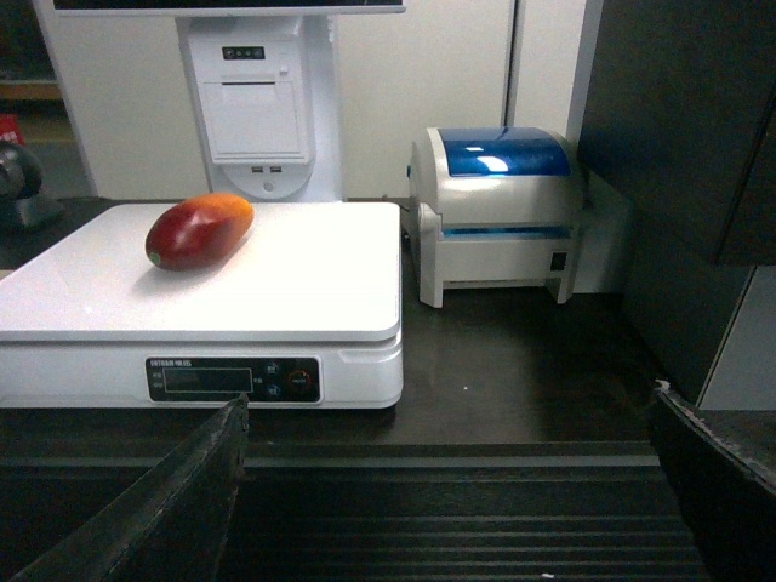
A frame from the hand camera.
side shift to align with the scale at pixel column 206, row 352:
Left: 15.3cm
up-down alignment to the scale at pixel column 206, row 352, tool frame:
Down: 14.4cm
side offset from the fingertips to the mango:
Left: 18.2cm
